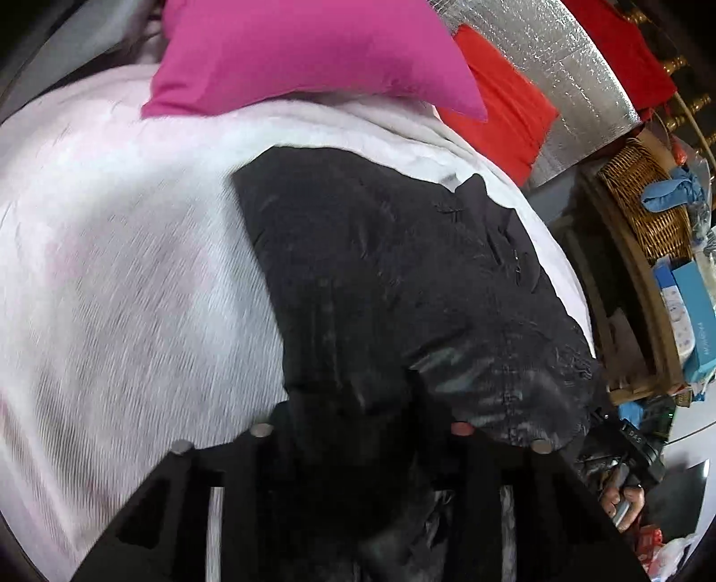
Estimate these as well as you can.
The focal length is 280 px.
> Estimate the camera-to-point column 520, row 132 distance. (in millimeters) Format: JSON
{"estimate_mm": 509}
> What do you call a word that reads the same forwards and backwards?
a palindrome
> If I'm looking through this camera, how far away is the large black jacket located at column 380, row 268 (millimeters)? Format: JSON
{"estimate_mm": 153}
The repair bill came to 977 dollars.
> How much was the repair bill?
The repair bill was 977 dollars.
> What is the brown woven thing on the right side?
It is a wicker basket.
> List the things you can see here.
black garment, white cover, pink cushion, red cushion, wicker basket, blue box, gripper, hand
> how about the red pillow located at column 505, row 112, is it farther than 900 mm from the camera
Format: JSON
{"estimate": false}
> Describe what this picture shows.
A gripper is over a dark garment lying on a white cover, with bright cushions behind it and a cluttered wooden stand to the right.
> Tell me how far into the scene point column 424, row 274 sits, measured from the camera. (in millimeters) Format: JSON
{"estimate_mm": 169}
